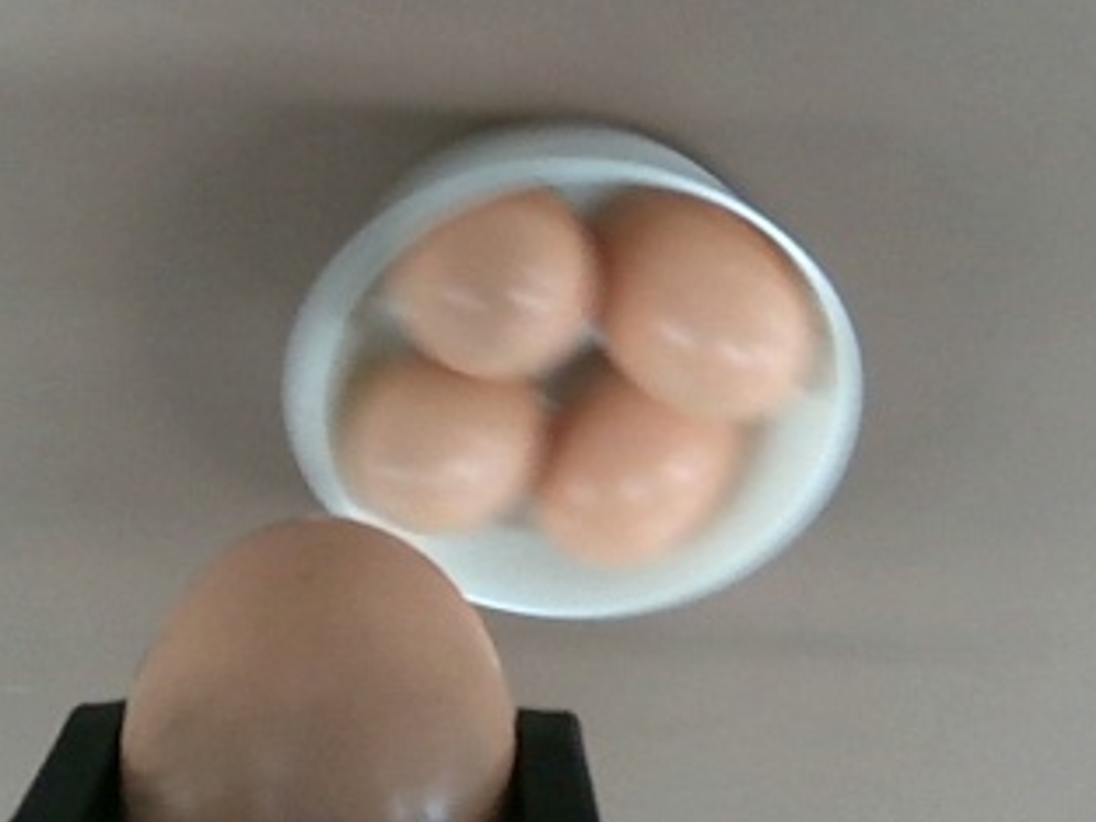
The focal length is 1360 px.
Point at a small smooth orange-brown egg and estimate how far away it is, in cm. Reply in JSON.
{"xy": [316, 750], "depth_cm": 12.6}
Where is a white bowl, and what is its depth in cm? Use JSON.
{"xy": [509, 568], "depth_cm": 32.0}
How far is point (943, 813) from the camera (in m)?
0.42
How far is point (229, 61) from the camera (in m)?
0.30
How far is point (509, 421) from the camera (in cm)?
29.7
